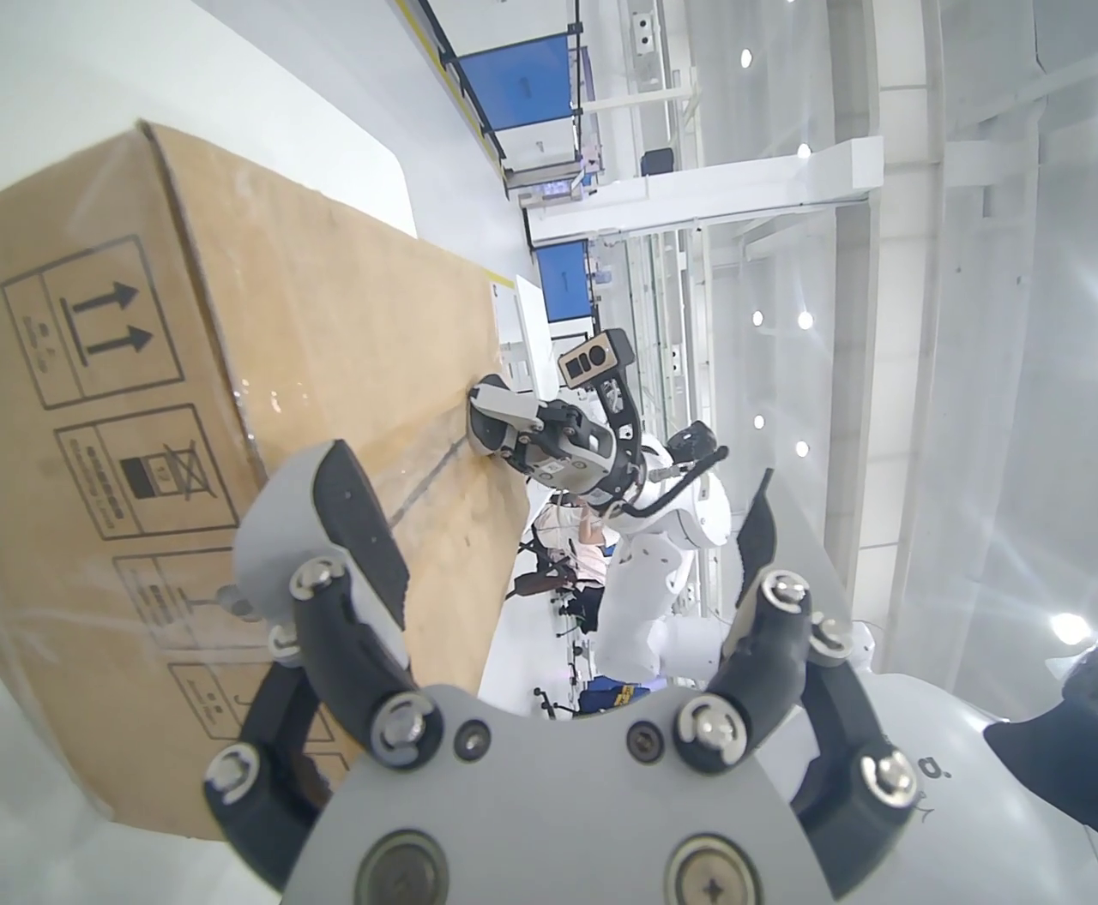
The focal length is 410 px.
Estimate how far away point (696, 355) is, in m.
6.151
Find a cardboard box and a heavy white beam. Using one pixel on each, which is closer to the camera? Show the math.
Cardboard box: pixel (200, 319), depth ≈ 8.7 cm
Heavy white beam: pixel (745, 189), depth ≈ 444.8 cm
Depths: 8.7 < 444.8
Answer: cardboard box
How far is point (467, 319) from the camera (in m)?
0.299
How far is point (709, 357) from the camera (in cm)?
605.5
